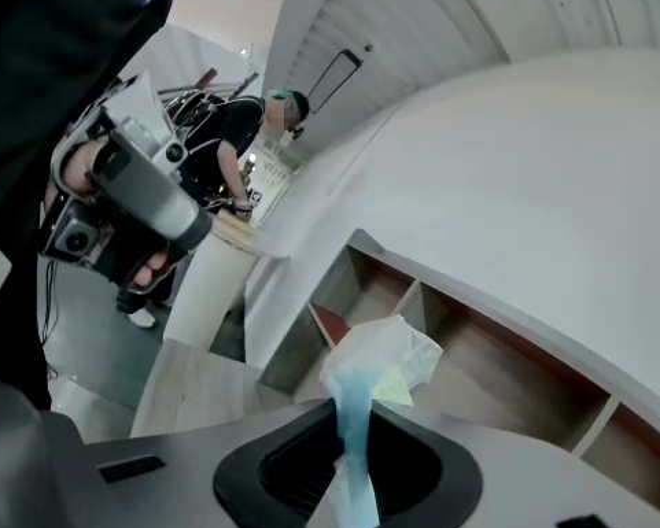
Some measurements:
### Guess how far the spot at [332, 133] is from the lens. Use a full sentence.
The image puts the spot at [332, 133] at a depth of 3.15 m.

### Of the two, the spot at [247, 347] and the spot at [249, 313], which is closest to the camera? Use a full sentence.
Of the spot at [247, 347] and the spot at [249, 313], the shallower in depth is the spot at [247, 347].

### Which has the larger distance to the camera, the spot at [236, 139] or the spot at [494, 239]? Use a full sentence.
Looking at the spot at [236, 139] and the spot at [494, 239], the one further back is the spot at [236, 139].

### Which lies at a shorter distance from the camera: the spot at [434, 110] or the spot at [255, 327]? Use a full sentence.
Weighing the spot at [434, 110] against the spot at [255, 327] for camera distance, the nearer is the spot at [434, 110].

